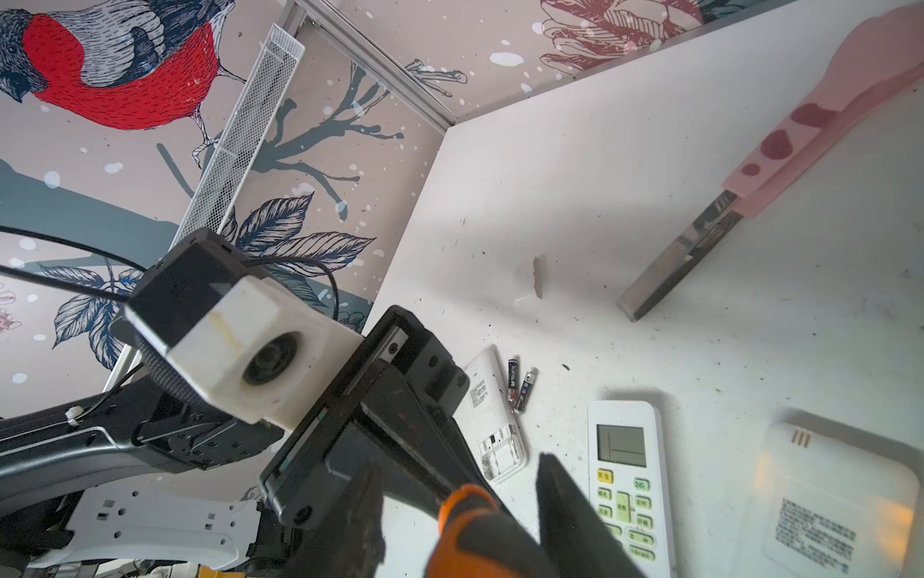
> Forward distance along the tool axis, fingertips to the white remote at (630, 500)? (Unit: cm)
Approx. 7.7 cm.
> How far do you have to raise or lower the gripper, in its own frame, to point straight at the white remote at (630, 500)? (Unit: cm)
You'd move 14.3 cm down.
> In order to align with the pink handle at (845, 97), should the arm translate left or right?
Right, no doubt.
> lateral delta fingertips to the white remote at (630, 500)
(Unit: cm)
Around 12.2 cm to the right.
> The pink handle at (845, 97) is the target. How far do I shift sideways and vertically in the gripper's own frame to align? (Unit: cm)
It's 24.5 cm to the right and 9.4 cm up in the gripper's frame.
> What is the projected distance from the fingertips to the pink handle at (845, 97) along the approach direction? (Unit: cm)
About 16.7 cm, forward only.
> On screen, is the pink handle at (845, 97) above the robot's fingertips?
Yes.
